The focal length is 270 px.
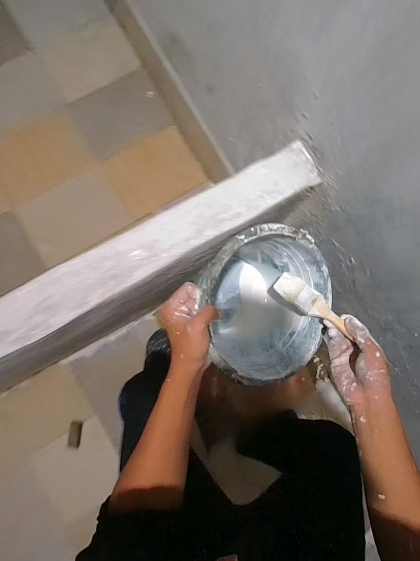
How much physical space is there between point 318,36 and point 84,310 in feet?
1.917

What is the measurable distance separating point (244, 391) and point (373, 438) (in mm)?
766

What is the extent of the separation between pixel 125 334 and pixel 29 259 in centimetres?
61.6

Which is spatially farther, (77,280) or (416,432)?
(416,432)

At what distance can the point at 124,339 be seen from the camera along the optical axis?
113.3 centimetres

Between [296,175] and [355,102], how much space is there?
0.536ft

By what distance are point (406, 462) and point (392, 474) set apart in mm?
26

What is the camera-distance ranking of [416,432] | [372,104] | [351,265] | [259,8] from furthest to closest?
[416,432] → [351,265] → [259,8] → [372,104]

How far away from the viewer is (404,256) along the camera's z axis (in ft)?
1.548

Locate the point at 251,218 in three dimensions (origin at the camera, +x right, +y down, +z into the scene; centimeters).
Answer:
(8.3, -12.4, 55.2)

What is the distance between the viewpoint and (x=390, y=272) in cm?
52.0

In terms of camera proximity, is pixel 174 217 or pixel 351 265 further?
pixel 351 265

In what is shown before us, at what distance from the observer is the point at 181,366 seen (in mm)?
374

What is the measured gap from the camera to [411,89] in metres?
0.325

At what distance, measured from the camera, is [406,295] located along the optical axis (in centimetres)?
51.9

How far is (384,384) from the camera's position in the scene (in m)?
0.396

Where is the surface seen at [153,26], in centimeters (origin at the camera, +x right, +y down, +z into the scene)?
(-19.9, -88.8, 96.1)

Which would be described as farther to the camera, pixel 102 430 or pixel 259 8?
pixel 102 430

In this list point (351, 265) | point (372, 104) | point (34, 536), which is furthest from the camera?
point (34, 536)

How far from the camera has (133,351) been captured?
1.144 metres

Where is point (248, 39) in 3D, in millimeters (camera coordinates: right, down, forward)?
(76, -474, 540)

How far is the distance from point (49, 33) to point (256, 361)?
69.58 inches

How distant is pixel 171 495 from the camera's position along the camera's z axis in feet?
1.236
